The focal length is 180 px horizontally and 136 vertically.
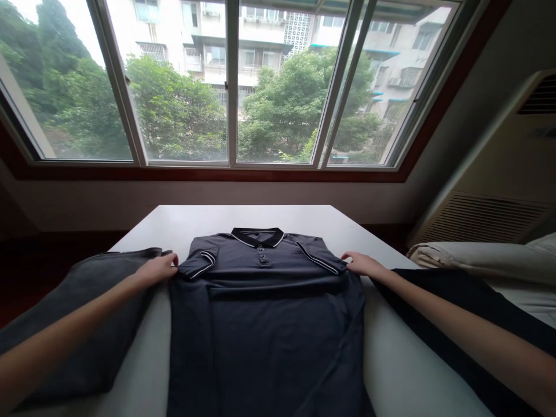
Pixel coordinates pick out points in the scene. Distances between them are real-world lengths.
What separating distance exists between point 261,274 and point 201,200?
4.072 feet

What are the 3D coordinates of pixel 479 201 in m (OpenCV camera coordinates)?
(1.535, -0.073, 1.682)

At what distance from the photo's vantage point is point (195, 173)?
4.607 ft

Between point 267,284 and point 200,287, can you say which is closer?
point 200,287

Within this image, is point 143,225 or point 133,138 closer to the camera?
point 143,225

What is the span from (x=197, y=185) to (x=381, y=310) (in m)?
1.487

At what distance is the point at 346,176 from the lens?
1.869 m

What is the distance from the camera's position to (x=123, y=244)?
518mm

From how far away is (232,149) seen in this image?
1330mm

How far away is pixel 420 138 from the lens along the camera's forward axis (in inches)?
69.02

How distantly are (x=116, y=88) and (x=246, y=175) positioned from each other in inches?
42.34

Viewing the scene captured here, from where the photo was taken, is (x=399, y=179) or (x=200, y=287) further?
(x=399, y=179)

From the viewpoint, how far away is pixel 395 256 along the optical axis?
0.599 m

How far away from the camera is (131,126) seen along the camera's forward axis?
1068mm

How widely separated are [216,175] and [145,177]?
23.25 inches

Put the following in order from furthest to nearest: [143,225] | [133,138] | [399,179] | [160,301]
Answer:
[399,179]
[133,138]
[143,225]
[160,301]

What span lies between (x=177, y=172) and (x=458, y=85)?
7.298 ft

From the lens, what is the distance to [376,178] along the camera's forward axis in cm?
196.7

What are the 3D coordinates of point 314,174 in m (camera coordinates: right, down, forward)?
(0.318, -0.417, 1.731)

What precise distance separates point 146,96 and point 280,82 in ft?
17.418

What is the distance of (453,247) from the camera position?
1.161 m

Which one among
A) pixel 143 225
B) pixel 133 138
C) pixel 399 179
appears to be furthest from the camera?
pixel 399 179

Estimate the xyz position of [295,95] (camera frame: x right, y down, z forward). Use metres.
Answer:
(0.673, -6.231, 7.666)
